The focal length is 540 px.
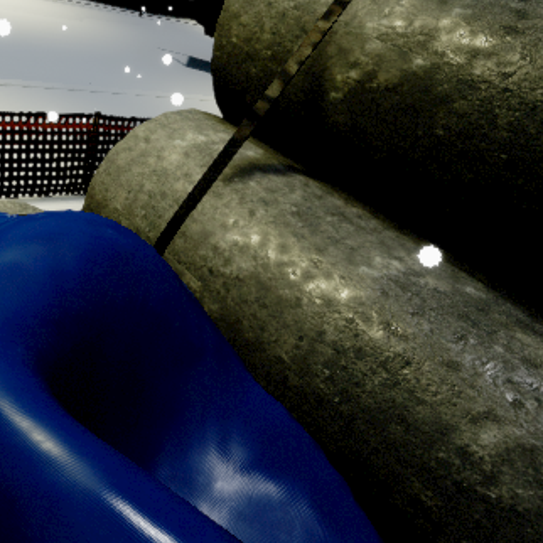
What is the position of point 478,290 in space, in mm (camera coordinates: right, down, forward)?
(1243, 135, 3541)

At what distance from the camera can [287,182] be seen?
4.28 meters

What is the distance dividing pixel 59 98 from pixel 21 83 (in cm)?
84

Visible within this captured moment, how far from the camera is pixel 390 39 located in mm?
3937

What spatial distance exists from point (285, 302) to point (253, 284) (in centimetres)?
29

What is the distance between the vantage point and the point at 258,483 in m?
1.58

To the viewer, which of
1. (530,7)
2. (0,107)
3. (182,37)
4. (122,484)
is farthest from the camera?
(182,37)

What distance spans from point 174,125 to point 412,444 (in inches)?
131

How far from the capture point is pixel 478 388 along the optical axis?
3008 mm

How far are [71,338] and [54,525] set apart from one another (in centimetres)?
62

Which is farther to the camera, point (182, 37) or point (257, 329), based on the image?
point (182, 37)

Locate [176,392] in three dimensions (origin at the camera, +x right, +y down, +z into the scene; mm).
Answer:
(-306, 384, 1656)

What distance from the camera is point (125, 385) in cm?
154

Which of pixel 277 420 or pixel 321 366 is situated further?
pixel 321 366

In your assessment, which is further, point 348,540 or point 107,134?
point 107,134

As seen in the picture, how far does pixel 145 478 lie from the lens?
0.95 metres

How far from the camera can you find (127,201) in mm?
4528

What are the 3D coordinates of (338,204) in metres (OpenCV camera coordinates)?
(0.46, -0.48, 4.14)

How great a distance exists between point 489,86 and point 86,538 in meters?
3.48

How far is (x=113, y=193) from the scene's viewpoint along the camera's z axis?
15.2 feet

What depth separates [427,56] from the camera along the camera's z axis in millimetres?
3772

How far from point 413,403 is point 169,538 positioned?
2391mm

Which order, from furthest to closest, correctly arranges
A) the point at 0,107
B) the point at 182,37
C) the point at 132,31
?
1. the point at 182,37
2. the point at 132,31
3. the point at 0,107
